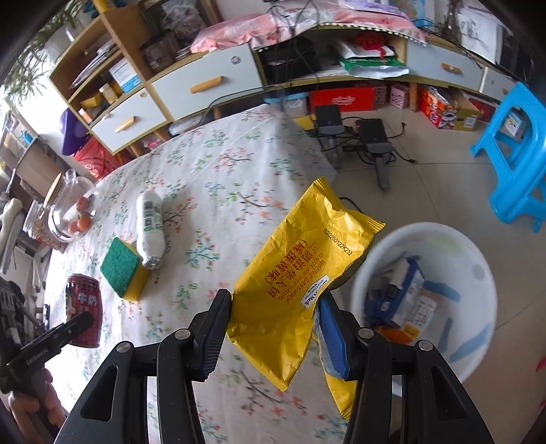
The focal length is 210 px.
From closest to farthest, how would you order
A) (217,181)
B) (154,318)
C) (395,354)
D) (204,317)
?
(395,354), (204,317), (154,318), (217,181)

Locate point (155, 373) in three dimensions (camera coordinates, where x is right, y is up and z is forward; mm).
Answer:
(-47, -52, 61)

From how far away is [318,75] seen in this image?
0.567m

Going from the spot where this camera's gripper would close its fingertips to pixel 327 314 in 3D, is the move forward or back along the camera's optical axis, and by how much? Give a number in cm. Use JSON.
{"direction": "back", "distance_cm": 4.0}

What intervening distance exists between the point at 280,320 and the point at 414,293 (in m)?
0.249

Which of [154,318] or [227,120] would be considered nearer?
[154,318]

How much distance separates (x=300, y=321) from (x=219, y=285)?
0.131 m

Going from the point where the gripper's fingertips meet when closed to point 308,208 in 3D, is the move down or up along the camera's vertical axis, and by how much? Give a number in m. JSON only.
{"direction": "up", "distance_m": 0.053}

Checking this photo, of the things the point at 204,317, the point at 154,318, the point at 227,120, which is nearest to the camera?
the point at 204,317

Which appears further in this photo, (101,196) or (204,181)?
(101,196)

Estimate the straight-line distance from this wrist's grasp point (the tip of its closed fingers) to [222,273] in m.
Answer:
0.103

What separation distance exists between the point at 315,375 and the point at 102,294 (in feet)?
1.085

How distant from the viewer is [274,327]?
10.3 cm

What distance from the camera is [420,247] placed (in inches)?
8.88

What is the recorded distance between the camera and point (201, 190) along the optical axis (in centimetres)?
27.4

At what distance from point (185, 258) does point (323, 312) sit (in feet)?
0.635

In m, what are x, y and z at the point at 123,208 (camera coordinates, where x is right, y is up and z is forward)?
(-0.281, 0.060, 0.316)

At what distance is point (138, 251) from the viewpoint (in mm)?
224

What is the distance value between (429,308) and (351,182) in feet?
1.505

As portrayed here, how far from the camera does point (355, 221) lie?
9.7 centimetres

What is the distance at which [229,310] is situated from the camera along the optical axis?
103 mm

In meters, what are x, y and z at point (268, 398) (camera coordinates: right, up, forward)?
(-0.005, -0.143, 0.151)

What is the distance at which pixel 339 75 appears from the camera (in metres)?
0.547

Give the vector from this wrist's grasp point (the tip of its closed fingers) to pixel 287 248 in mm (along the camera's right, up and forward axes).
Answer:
(6, 32, -25)

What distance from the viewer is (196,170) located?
11.71 inches

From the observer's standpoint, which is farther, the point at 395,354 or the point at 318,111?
the point at 318,111

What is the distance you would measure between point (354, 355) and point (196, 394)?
0.620 ft
